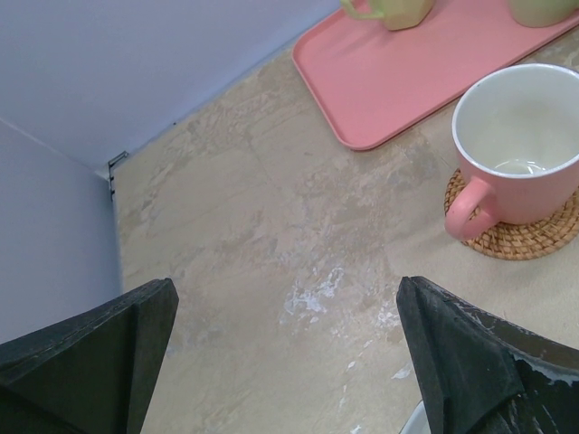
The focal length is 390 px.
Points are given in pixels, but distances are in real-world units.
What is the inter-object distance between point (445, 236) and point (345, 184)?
116 millimetres

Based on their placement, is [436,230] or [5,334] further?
[5,334]

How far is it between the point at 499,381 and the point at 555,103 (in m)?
0.244

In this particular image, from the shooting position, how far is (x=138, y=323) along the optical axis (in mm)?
119

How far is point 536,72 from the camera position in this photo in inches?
9.35

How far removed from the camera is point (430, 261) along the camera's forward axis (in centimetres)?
32.6

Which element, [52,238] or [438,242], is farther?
[52,238]

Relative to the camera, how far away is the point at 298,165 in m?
0.440

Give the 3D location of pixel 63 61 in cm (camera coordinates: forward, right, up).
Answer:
(50.4, -28.5, 19.7)

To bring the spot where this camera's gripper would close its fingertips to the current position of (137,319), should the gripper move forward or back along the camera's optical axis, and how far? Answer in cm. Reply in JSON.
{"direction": "back", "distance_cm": 3.1}

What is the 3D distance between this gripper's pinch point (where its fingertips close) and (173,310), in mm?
45

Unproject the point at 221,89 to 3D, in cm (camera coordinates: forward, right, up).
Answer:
(59.3, -10.2, 19.3)

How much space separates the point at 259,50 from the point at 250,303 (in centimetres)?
37.3

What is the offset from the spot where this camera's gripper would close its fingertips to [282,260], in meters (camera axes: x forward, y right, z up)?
(0.248, -0.006, -0.018)

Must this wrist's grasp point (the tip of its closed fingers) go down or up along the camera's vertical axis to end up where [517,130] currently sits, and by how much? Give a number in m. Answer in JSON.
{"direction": "up", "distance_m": 0.092}

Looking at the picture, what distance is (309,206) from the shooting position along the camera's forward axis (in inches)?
16.11

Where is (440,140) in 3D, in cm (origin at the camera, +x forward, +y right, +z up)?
(36.9, 14.6, 7.4)

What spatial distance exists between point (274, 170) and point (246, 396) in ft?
0.787

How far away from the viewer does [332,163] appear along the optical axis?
41.8 cm

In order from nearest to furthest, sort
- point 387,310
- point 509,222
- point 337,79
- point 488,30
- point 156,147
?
point 509,222
point 387,310
point 488,30
point 337,79
point 156,147

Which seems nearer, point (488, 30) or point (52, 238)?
point (488, 30)

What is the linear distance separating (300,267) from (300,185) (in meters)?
0.093

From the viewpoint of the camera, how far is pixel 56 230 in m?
0.502

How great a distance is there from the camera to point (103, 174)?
644 millimetres

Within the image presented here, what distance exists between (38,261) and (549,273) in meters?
0.512

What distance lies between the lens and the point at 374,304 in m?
0.334

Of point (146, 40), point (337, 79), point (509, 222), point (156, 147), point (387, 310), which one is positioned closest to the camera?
point (509, 222)
